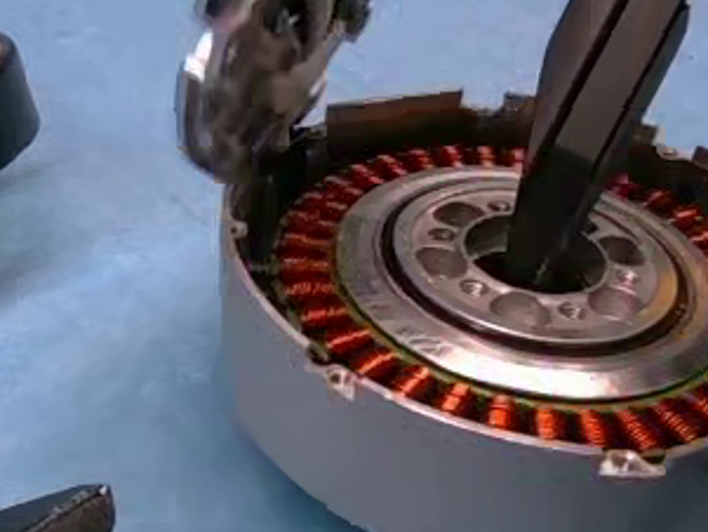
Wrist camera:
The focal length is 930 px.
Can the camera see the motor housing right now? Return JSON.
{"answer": true}

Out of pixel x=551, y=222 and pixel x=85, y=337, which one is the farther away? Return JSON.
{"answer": "pixel x=85, y=337"}

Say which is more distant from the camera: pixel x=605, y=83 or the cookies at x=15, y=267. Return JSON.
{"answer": null}

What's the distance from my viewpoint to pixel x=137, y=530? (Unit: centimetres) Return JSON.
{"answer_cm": 12.9}

